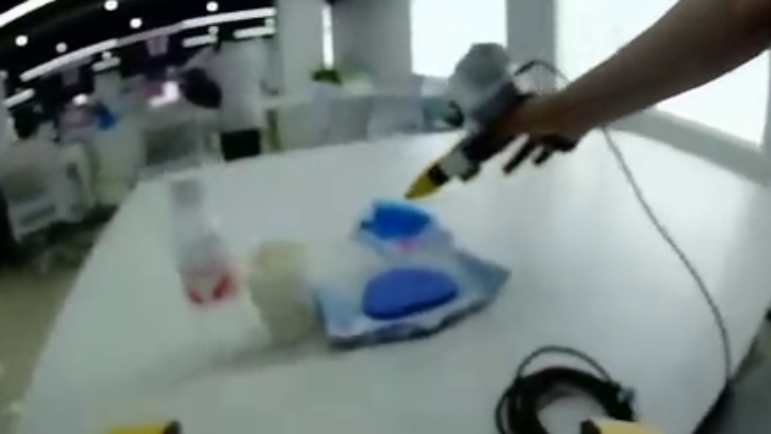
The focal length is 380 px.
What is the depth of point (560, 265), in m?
0.475
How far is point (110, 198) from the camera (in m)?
3.323
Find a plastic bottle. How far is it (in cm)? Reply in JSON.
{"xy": [207, 269], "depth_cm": 30.2}
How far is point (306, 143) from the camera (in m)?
3.095
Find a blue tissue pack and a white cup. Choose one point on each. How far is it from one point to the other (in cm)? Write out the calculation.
Blue tissue pack: pixel (410, 283), depth ≈ 42.6 cm
White cup: pixel (277, 270), depth ≈ 33.0 cm
Difference across the image ≈ 12.8 cm
Depth difference = 42.6 − 33.0 = 9.6 cm
Distance = √(difference across the image² + depth difference²) = √(12.8² + 9.6²) = 16.0 cm
